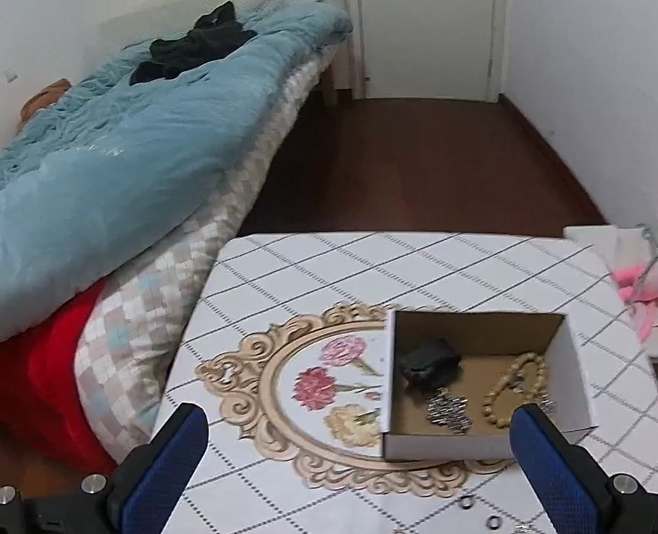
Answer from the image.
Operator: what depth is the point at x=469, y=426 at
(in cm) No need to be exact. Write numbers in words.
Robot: twenty-nine centimetres
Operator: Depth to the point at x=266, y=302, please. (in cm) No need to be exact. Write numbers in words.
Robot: forty-four centimetres
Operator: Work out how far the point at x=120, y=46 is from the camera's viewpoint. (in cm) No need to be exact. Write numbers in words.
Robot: one hundred seventy-three centimetres
